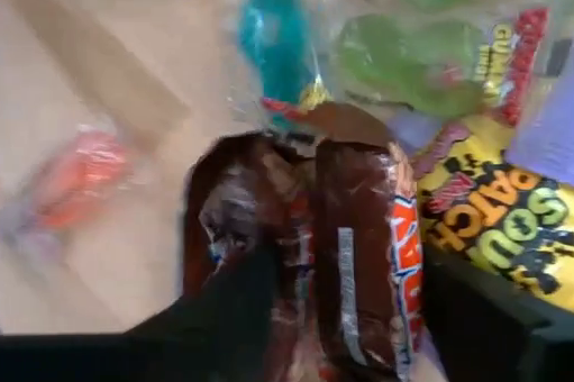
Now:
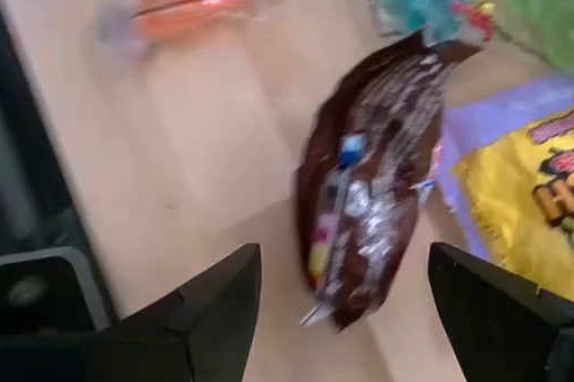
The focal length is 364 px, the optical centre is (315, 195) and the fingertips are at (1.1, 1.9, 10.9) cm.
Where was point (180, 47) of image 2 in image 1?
[89, 227]
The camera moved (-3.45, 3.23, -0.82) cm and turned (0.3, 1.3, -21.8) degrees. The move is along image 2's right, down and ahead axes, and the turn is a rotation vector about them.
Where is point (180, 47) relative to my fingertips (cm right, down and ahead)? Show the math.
Match in image 1: (89, 227)
Lens distortion: small
Without the rotation = (89, 227) rotated by (-0.3, -1.3, 21.8) degrees = (82, 140)
Shift in x = 82 − 180 = -98 px
Pixels from centre = 82 − 315 = -233 px
Depth = (focal length × move right − pixels from centre × move ahead) / shift = (364 × (-3.45) − (-233) × (-0.82)) / (-98) = (-1255.8 − 191.06) / (-98) = -1446.86 / (-98) = 14.8 cm
Right of the camera = (x − centre x) × depth / focal length = (180 − 315) × 14.8 / 364 = -5.5 cm
Down from the camera = (y − centre y) × depth / focal length = (47 − 195) × 14.8 / 364 = -6.0 cm
Offset = (right, down, depth) − fingertips = (-5.5, -6.0, 14.8) − (1.1, 1.9, 10.9) = (-6.6, -7.9, 3.9) cm
Between the fingers? no
